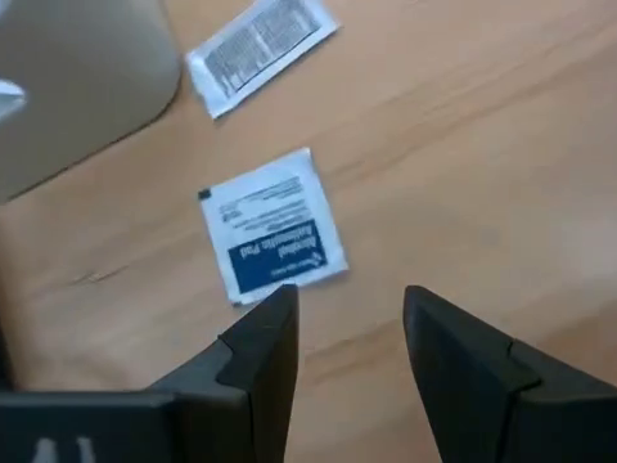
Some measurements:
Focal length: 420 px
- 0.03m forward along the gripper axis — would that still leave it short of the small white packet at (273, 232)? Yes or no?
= yes
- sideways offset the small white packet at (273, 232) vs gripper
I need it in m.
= 0.027 left
